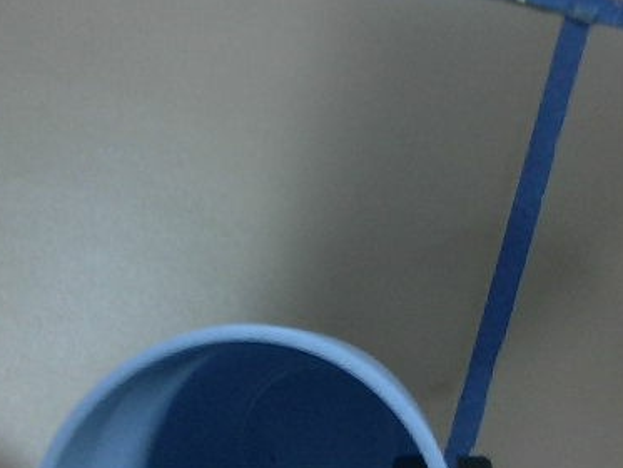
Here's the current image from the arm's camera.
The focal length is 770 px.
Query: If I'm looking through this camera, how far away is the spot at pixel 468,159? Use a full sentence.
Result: Along the camera's viewing axis, the spot at pixel 468,159 is 25.8 cm out.
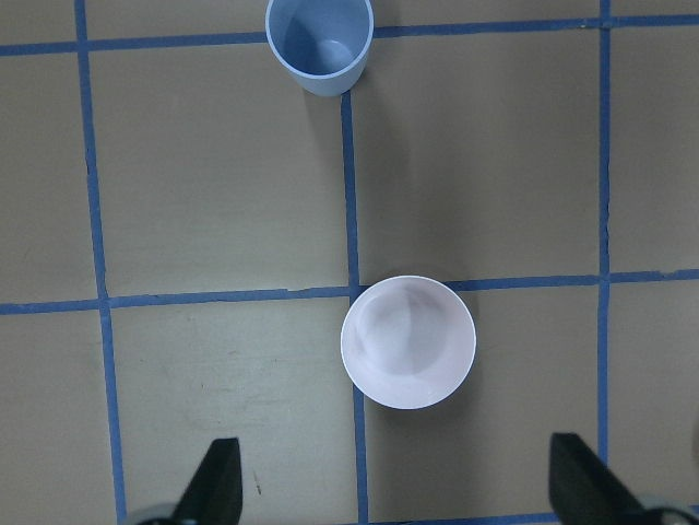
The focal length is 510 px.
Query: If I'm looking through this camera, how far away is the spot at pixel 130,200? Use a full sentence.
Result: Along the camera's viewing axis, the spot at pixel 130,200 is 47.5 cm out.
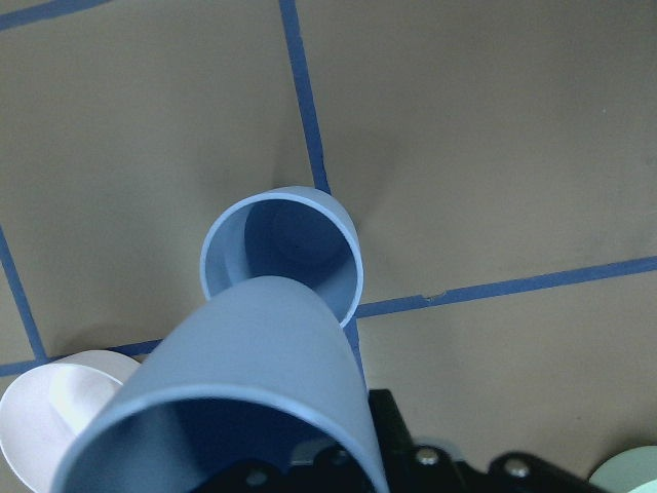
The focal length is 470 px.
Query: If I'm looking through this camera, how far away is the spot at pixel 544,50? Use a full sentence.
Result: Along the camera's viewing axis, the spot at pixel 544,50 is 28.6 cm out.
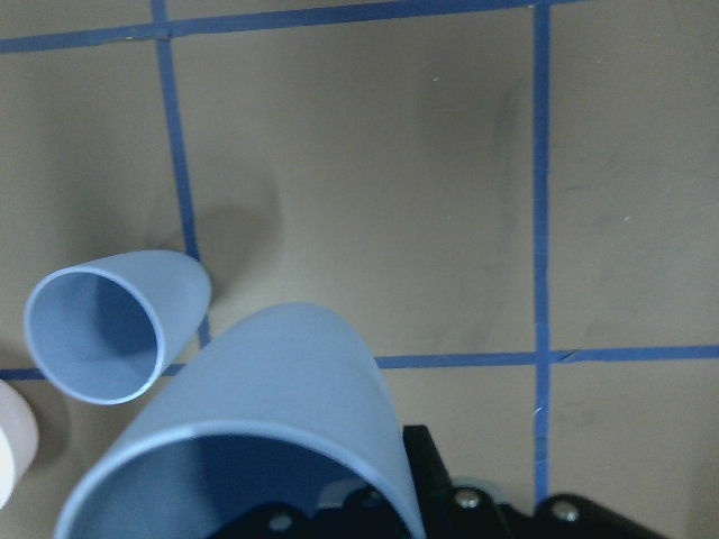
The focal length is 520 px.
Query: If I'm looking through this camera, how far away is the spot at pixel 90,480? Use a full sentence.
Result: Along the camera's viewing axis, the spot at pixel 90,480 is 12.3 cm out.
